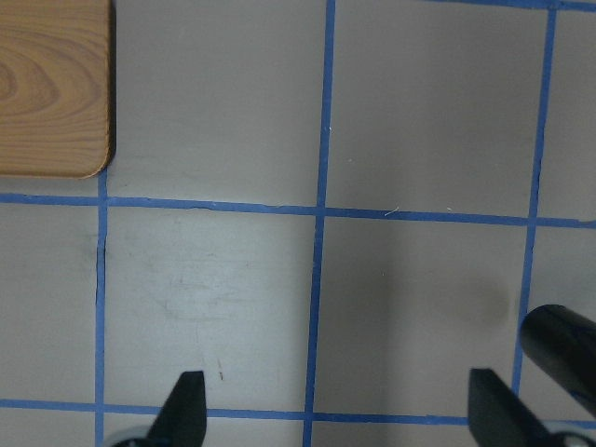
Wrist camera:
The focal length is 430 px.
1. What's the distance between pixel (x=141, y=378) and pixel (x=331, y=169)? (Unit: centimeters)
about 32.2 cm
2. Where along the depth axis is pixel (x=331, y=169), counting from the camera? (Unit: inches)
about 18.9 in
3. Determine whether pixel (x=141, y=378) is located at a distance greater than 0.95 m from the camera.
no
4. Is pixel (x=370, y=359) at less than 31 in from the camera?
yes
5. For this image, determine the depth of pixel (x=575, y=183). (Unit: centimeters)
about 48.6 cm
